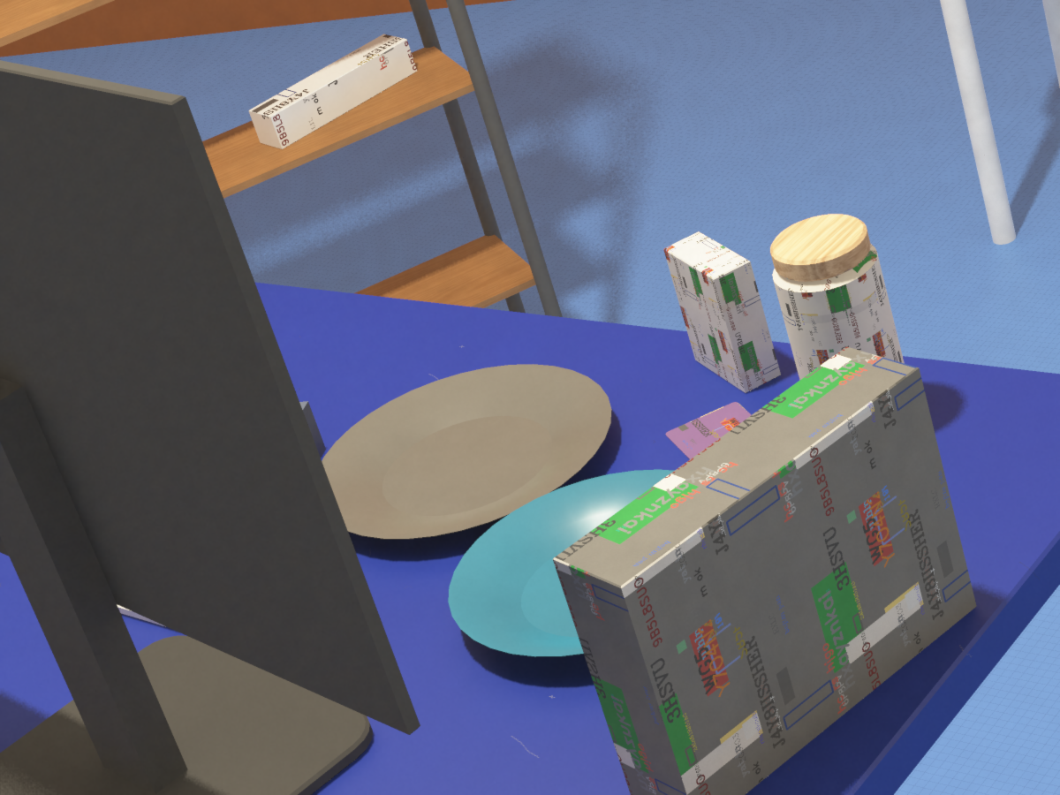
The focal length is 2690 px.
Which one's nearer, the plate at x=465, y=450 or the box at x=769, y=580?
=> the box
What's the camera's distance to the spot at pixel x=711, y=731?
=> 1.41 m
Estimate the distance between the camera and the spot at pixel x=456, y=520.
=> 1.75 m
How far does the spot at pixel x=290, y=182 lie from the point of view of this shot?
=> 4.01 m
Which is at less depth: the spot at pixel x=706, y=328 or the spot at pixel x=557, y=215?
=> the spot at pixel x=706, y=328
